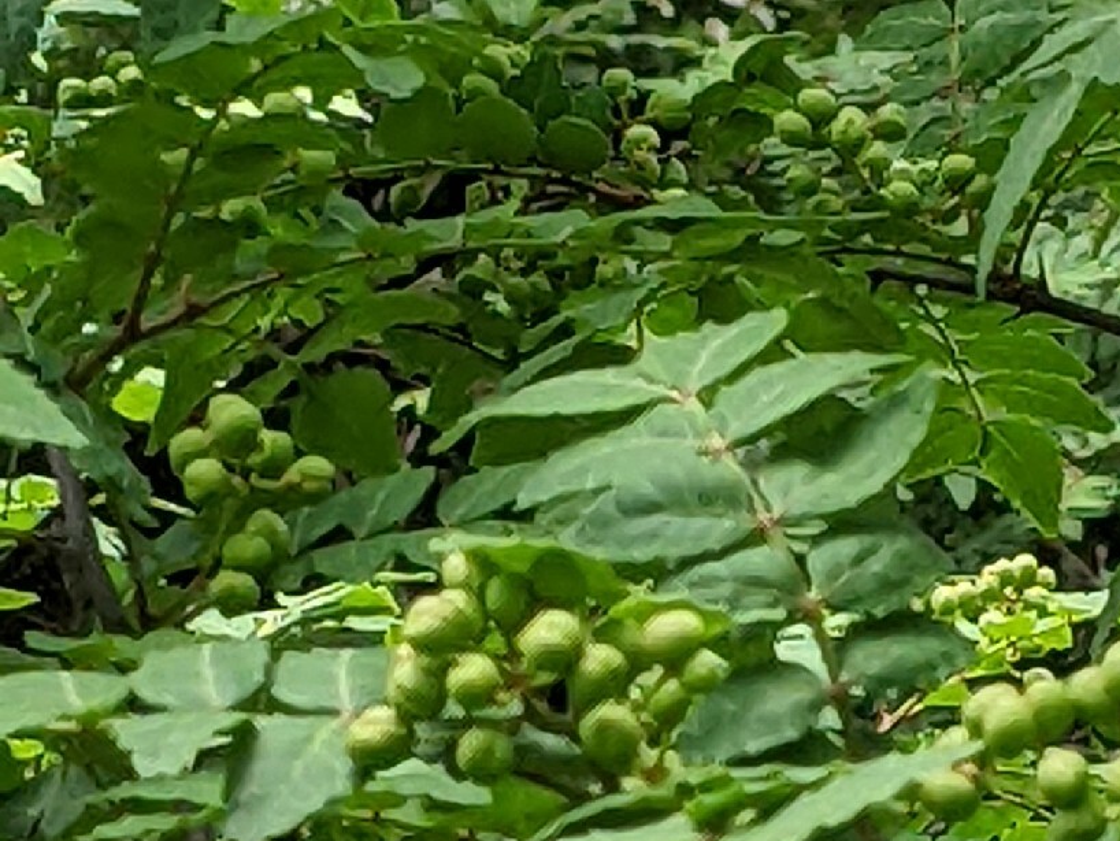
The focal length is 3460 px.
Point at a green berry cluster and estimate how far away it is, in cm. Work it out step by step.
Location: (534, 671)
Edge pixels: (353, 719), (723, 660)
Span in the image = sqrt((723 - 353)^2 + (719 - 660)^2) = 375 px
Actual span ≈ 3.2 cm
Depth = focal length * actual span / span in the image = 3460 * 3.2 / 375 = 29.5 cm
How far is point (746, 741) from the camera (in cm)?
29.8
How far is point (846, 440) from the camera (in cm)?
32.3
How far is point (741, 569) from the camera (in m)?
0.314
